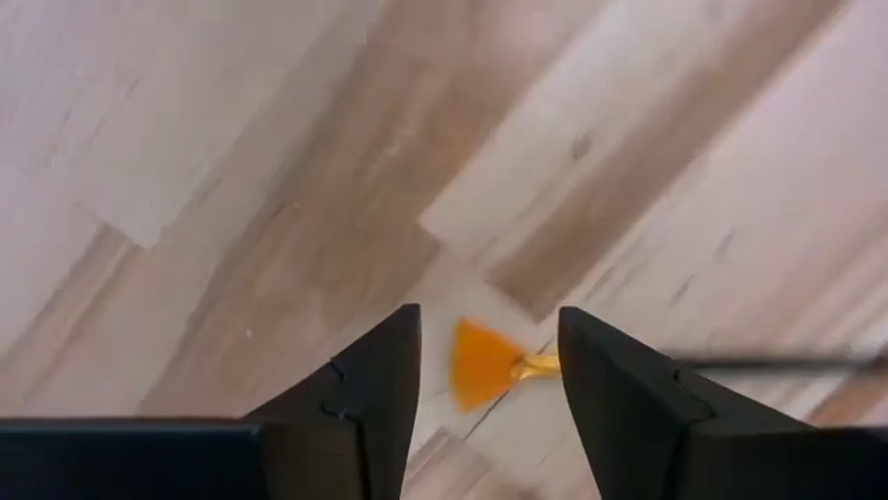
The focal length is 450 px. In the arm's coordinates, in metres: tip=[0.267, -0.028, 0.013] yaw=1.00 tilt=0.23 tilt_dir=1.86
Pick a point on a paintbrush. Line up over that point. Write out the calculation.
Paintbrush: pixel (494, 363)
Going straight down, the gripper lands at: (480, 320)
Error right in the image ≈ 0.004 m
Error up in the image ≈ -0.013 m
Image right, in the arm's axes = (cos(yaw), sin(yaw)) = (cos(1.00), sin(1.00)) = (0.540, 0.841)
Image up, in the arm's axes = (-sin(yaw), cos(yaw)) = (-0.841, 0.540)
Move = error right · image right + error up · image up = 0.004 · (0.540, 0.841) + (-0.013) · (-0.841, 0.540) = (0.013, -0.004) m
Goal = tip + move = (0.267, -0.028) + (0.013, -0.004) = (0.280, -0.032) m
Length of the move = √(0.013² + (-0.004)²) = 0.014 m
Already lined up (within 0.02 m)? 0.014 < 0.02, so yes
